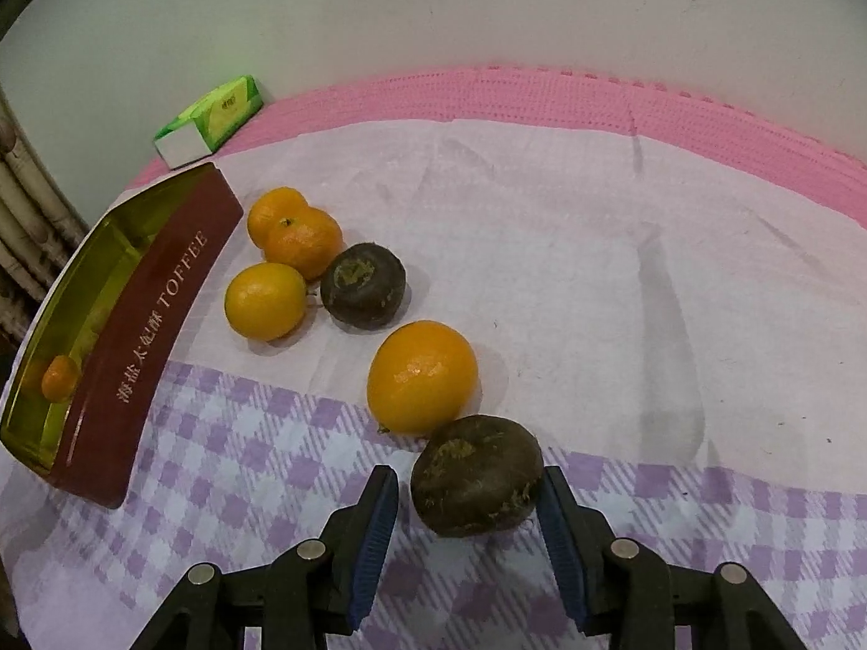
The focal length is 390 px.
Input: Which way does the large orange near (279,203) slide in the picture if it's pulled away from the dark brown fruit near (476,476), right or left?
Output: left
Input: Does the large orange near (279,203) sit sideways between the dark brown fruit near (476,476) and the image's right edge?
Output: no
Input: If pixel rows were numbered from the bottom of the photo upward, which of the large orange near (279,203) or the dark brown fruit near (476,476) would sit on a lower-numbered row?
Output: the dark brown fruit
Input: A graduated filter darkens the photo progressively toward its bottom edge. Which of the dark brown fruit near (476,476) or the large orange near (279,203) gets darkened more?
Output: the dark brown fruit
